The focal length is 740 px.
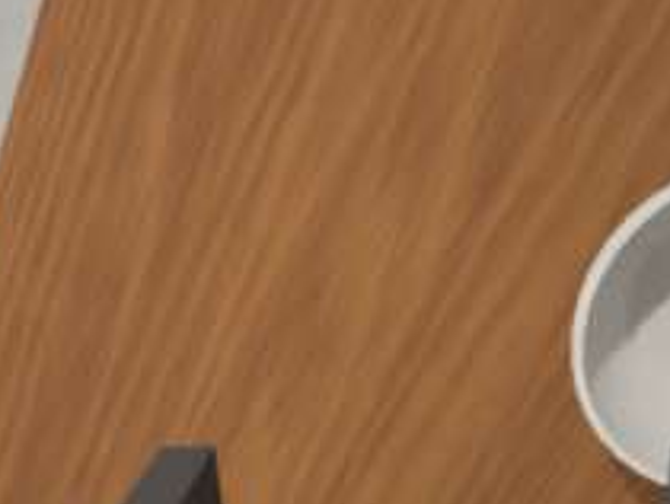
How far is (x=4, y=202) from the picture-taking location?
0.29 m

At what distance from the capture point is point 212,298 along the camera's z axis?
28.6 centimetres

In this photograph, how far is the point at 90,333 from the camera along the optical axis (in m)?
0.30

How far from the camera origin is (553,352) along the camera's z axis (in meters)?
0.27

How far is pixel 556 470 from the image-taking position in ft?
0.93
